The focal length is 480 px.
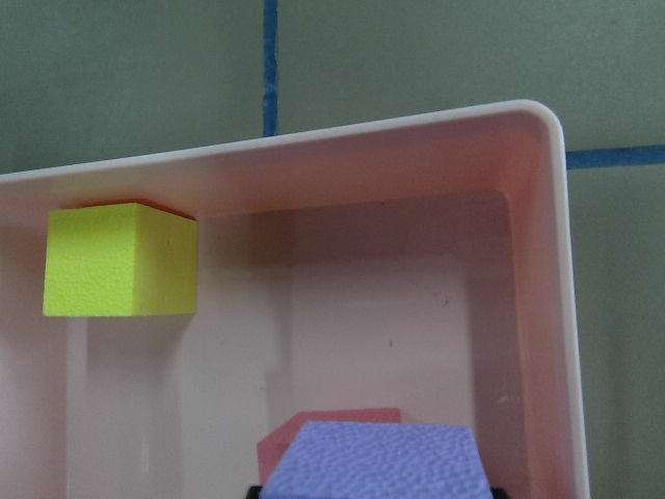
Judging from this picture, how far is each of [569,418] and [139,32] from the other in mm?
364

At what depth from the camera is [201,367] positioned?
12.24 inches

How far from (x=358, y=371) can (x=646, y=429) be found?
0.150 metres

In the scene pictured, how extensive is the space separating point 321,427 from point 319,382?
138 mm

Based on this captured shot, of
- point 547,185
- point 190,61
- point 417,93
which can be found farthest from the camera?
point 190,61

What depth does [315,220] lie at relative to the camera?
0.298 m

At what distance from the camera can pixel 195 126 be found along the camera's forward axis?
1.087ft

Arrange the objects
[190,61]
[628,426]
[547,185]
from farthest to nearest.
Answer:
[190,61] > [628,426] > [547,185]

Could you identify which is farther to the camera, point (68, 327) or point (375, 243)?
point (68, 327)

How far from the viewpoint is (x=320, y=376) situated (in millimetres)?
288

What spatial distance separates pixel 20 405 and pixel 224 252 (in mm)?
167

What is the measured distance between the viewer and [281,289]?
0.300m

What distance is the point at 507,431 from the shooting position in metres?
0.256

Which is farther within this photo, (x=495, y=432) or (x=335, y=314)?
(x=335, y=314)

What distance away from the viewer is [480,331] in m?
0.265

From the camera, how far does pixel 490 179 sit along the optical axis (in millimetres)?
251

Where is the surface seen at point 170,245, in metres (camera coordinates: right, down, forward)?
(-0.099, -0.001, 0.291)

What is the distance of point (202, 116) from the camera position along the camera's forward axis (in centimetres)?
33.1

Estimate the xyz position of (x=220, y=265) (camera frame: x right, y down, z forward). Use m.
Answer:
(-0.074, 0.012, 0.313)

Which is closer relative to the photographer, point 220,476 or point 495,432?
point 495,432

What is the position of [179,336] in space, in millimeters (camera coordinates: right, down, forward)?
(-102, 58, 317)

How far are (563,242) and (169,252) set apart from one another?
0.218m

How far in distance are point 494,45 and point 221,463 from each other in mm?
302
